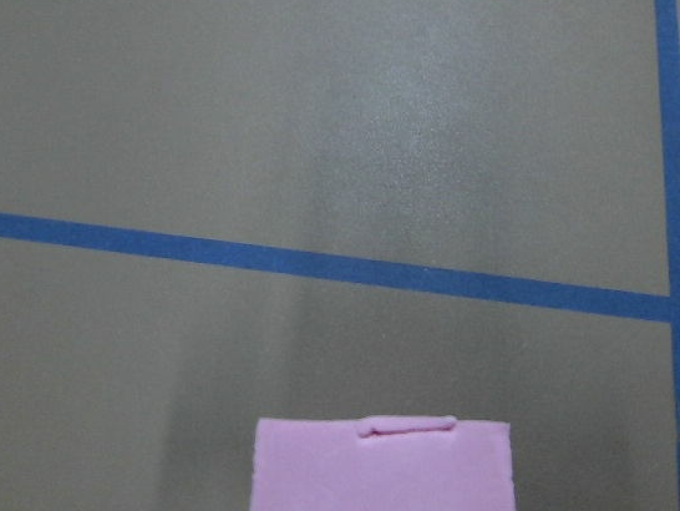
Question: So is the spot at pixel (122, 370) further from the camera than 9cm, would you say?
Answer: Yep

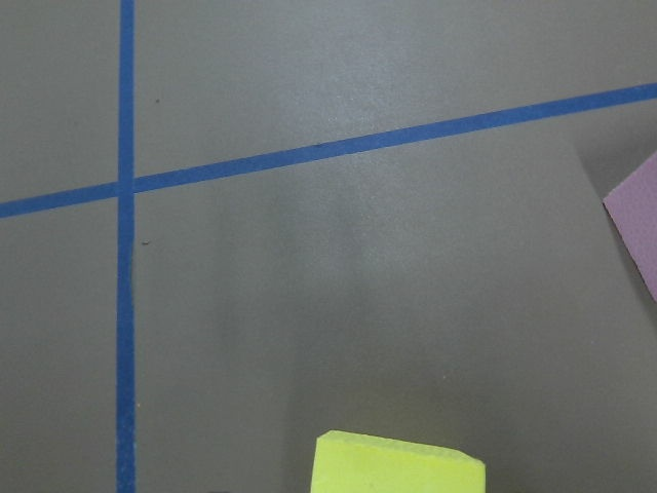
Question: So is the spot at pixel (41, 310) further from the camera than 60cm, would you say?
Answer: Nope

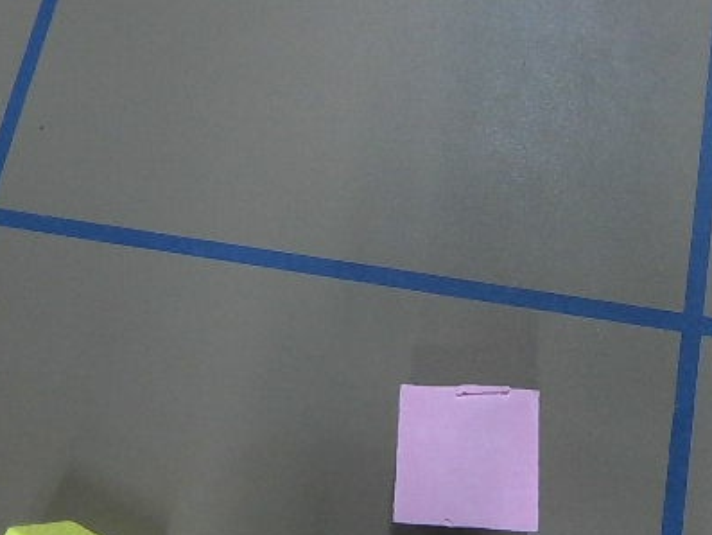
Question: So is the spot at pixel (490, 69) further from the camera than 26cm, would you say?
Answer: Yep

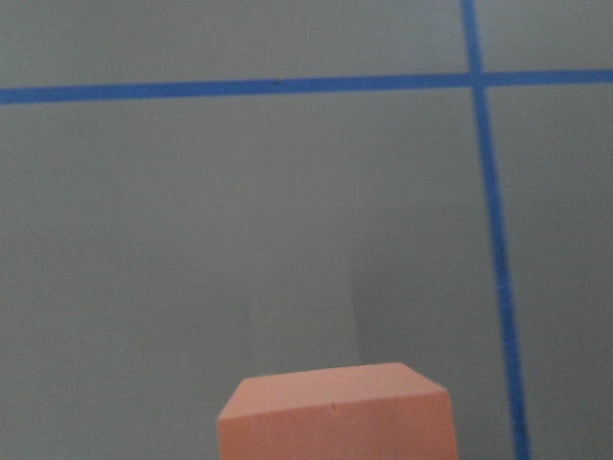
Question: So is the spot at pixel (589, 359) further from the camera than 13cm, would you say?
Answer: Yep

